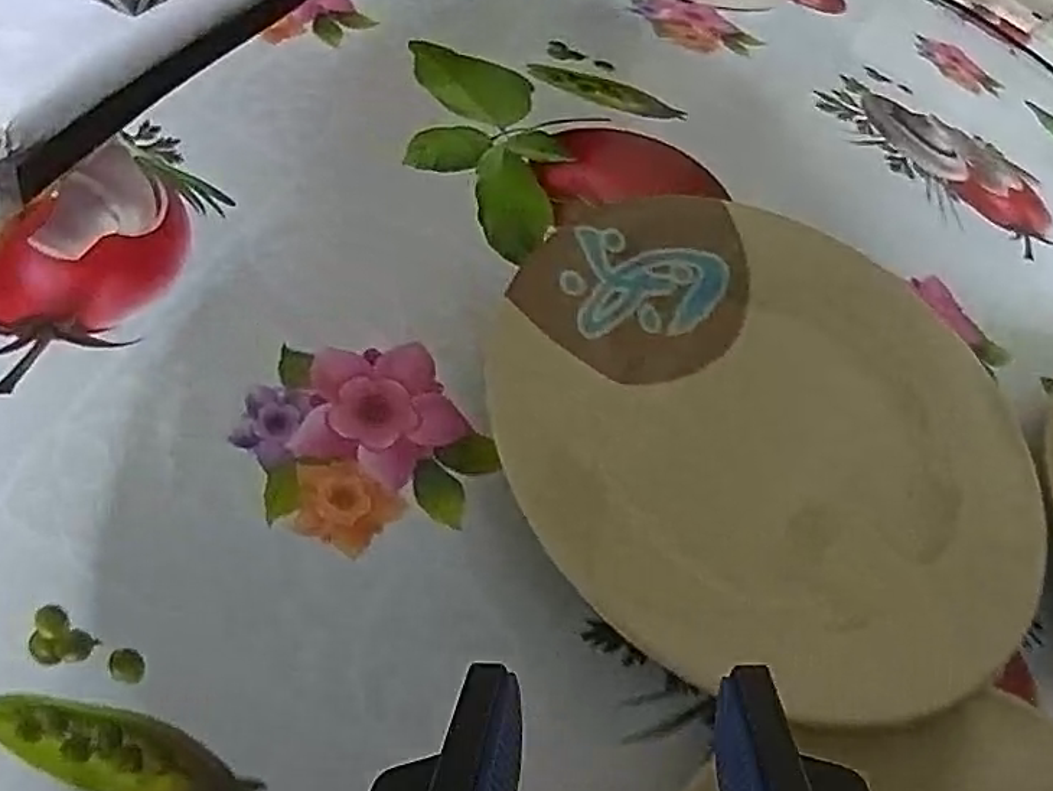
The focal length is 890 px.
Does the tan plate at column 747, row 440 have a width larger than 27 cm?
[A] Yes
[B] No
B
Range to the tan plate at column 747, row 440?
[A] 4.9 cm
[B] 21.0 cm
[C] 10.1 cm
B
